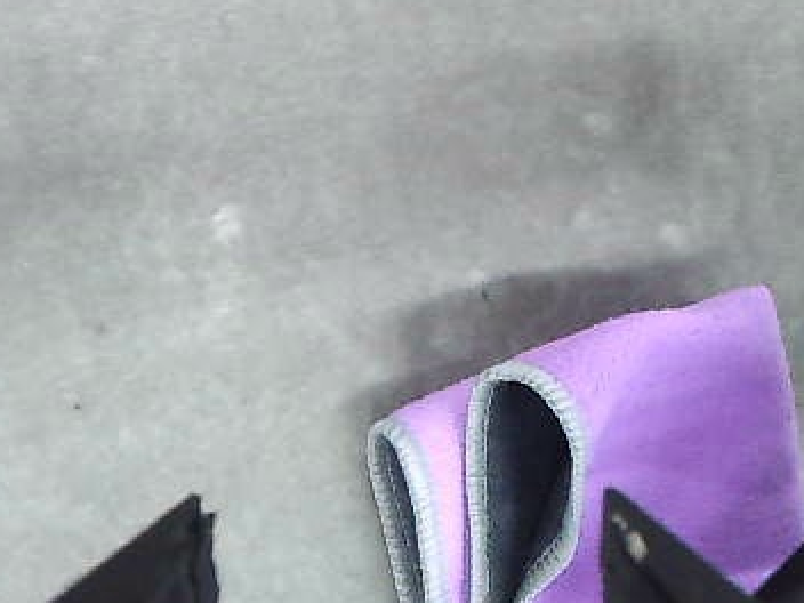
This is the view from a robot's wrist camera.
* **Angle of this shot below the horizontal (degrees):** 66 degrees
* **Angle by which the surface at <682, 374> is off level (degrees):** 15 degrees
